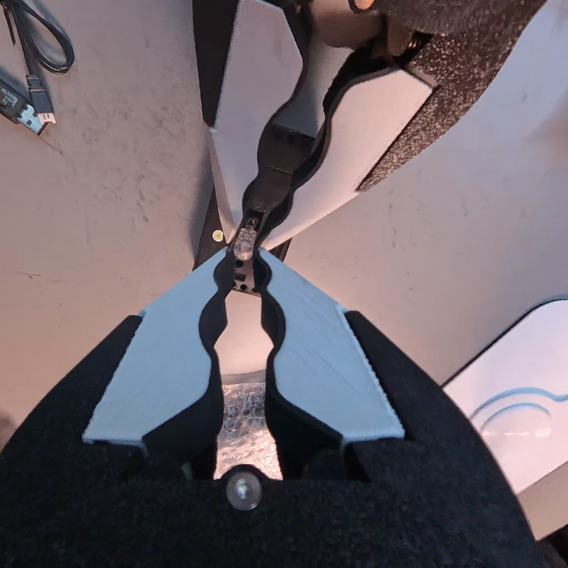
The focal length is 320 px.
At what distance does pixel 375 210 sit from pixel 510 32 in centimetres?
13.6

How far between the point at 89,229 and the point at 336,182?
176 millimetres

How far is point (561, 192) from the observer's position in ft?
0.798

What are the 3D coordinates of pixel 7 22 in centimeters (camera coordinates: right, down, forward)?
(-14.6, -13.8, 15.3)

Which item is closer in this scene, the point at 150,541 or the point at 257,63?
the point at 150,541

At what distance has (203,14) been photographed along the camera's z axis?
95mm

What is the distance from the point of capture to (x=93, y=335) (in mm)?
243

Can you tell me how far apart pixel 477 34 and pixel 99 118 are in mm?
193

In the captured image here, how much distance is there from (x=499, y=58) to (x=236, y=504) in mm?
132

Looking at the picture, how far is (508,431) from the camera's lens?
1.036ft

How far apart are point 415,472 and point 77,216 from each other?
235 millimetres

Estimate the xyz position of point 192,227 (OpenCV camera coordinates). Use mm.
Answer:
(-66, -40, 220)

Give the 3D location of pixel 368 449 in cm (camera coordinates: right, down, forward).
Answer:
(1.6, 3.2, 6.4)

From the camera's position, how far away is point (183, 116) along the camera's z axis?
192mm

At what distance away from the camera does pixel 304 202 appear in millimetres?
139

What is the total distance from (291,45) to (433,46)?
41 mm

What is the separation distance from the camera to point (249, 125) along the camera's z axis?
0.388 ft

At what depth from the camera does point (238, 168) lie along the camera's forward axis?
13.0 centimetres

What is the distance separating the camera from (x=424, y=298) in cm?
26.5

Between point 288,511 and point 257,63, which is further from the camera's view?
point 257,63
